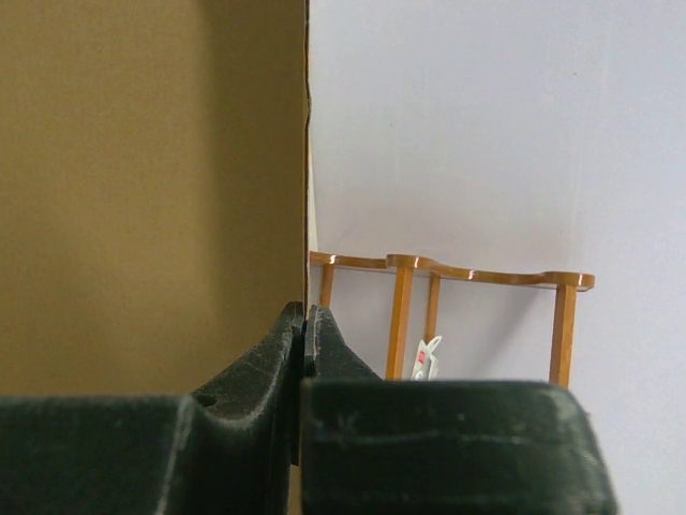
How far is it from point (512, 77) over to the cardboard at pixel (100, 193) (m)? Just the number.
0.400
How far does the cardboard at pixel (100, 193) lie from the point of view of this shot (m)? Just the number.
0.191
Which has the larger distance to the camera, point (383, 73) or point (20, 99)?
point (383, 73)
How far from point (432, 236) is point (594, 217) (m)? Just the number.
0.163
